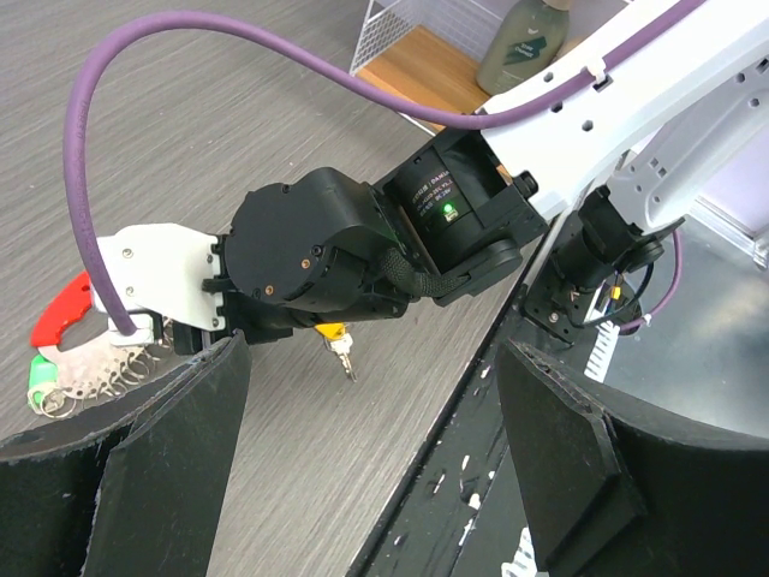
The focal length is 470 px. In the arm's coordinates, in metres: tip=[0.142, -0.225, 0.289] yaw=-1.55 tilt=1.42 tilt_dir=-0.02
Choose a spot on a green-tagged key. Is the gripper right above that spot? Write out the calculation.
Green-tagged key: pixel (43, 372)
Spot straight below the gripper: (287, 482)
Gap right in the picture ≈ -0.197 m
Gap up in the picture ≈ 0.072 m
Picture right, in the arm's axes = (cos(yaw), sin(yaw)) = (cos(-1.55), sin(-1.55)) = (0.021, -1.000)
Picture up, in the arm's axes = (-sin(yaw), cos(yaw)) = (1.000, 0.021)
Move = gap right × picture right + gap up × picture up = -0.197 × (0.021, -1.000) + 0.072 × (1.000, 0.021) = (0.068, 0.199) m
Target = tip + move = (0.142, -0.225) + (0.068, 0.199) = (0.210, -0.026) m
Length of the move = √(0.068² + 0.199²) = 0.210 m
Lined up (within 0.02 m)? 0.210 ≥ 0.02, so no
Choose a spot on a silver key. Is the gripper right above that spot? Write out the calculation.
Silver key: pixel (340, 348)
Spot straight below the gripper: (287, 482)
Gap right in the picture ≈ 0.039 m
Gap up in the picture ≈ 0.120 m
Picture right, in the arm's axes = (cos(yaw), sin(yaw)) = (cos(-1.55), sin(-1.55)) = (0.021, -1.000)
Picture up, in the arm's axes = (-sin(yaw), cos(yaw)) = (1.000, 0.021)
Move = gap right × picture right + gap up × picture up = 0.039 × (0.021, -1.000) + 0.120 × (1.000, 0.021) = (0.121, -0.036) m
Target = tip + move = (0.142, -0.225) + (0.121, -0.036) = (0.263, -0.261) m
Length of the move = √(0.121² + (-0.036)²) = 0.126 m
Lined up (within 0.02 m)? 0.126 ≥ 0.02, so no
